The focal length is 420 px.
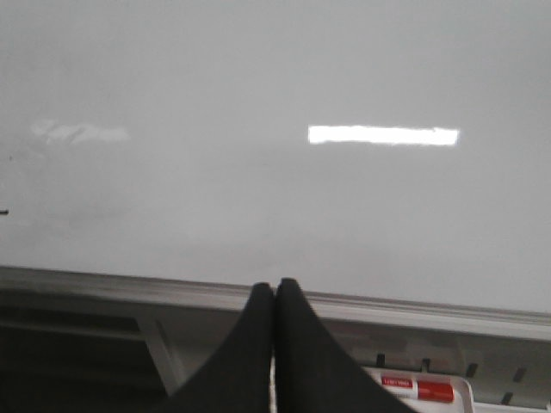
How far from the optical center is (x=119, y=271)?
331mm

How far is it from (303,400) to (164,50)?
27.6 centimetres

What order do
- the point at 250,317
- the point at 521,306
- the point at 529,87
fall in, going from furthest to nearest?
the point at 521,306 → the point at 529,87 → the point at 250,317

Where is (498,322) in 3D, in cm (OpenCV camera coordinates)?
(14.6, 8.3, 28.2)

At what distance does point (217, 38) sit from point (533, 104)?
0.674 ft

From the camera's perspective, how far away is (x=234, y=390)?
67mm

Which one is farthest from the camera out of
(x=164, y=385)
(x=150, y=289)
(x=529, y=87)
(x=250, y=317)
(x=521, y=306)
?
(x=164, y=385)

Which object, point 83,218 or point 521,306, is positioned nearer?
point 521,306

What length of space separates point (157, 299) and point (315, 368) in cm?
26.9

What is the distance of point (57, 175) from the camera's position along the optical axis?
327mm

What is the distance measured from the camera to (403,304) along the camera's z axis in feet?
0.97

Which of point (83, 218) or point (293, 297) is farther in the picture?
point (83, 218)

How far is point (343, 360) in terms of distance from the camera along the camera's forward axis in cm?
7.7

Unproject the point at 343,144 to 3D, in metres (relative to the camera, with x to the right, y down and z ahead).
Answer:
(0.044, -0.036, 0.285)

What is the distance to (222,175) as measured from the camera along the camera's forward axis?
0.30 meters

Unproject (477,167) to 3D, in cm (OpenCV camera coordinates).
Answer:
(12.8, -2.0, 27.4)

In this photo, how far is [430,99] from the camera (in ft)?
0.89

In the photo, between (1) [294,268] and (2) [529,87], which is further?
(1) [294,268]

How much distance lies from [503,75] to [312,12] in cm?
12.5

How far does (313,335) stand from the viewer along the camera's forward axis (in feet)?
0.28

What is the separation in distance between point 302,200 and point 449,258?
107 mm

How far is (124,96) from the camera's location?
1.000ft

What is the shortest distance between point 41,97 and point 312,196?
21.5 cm
